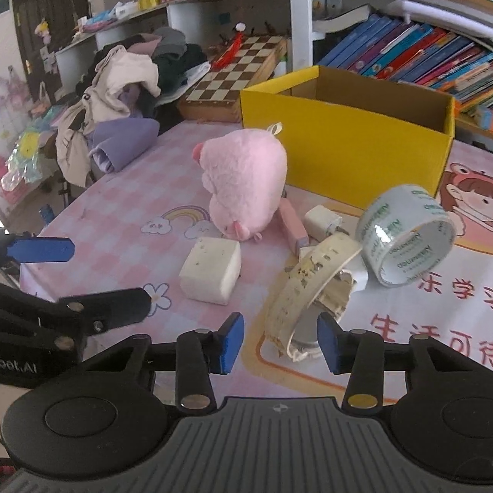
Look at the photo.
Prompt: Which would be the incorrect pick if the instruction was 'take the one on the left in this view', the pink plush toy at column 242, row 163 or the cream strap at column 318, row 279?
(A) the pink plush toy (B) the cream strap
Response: B

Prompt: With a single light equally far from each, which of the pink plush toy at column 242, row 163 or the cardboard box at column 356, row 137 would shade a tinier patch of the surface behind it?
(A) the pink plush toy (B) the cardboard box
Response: A

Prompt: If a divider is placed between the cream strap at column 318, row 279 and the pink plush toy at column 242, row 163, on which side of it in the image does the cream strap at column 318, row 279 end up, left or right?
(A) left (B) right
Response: B

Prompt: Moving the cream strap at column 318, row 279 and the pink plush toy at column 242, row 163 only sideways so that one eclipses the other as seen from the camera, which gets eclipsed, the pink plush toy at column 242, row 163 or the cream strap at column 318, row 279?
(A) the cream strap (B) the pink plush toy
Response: B

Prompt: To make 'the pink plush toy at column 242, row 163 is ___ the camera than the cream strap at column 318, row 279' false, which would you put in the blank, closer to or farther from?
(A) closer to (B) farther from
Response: A

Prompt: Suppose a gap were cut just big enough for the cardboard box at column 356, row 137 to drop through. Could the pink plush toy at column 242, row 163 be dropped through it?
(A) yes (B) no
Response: A

